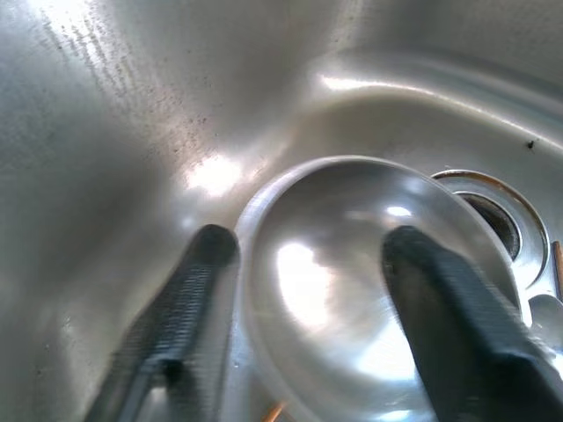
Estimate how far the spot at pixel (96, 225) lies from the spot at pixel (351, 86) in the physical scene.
It's about 22.7cm.

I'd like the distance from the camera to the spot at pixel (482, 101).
That's 30.7cm.

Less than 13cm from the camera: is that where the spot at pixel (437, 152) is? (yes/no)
no

